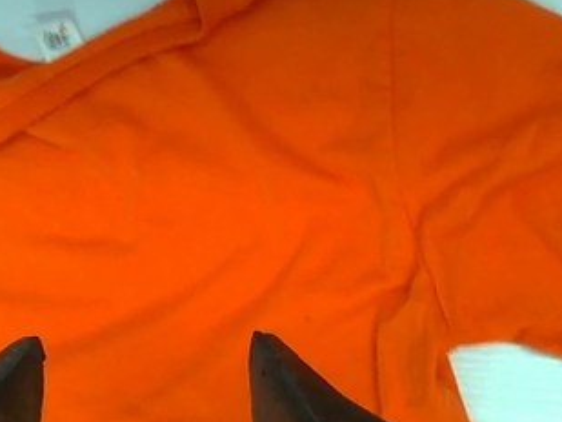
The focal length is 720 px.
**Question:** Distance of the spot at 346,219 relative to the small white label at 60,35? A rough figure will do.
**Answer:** Just about 20cm.

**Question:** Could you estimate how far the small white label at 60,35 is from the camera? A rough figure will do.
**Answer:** 43cm, roughly.

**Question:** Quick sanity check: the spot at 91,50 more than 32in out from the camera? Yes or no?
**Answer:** No

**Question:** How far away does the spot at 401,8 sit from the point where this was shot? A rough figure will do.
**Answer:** Depth: 39cm.

